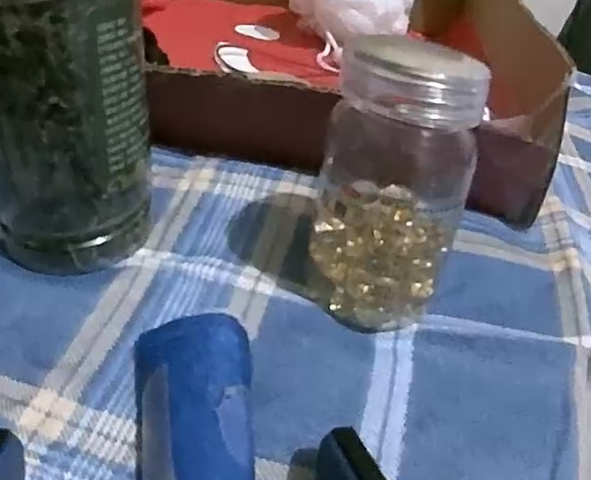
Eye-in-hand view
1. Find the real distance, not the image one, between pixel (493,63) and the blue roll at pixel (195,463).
approx. 27 centimeters
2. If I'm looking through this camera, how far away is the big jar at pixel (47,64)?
approx. 12 centimeters
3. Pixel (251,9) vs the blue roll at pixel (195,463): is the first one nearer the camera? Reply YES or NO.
NO
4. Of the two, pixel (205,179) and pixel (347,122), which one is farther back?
pixel (205,179)
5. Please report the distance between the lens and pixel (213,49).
approx. 32 centimeters
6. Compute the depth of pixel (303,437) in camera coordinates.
approx. 13 centimeters
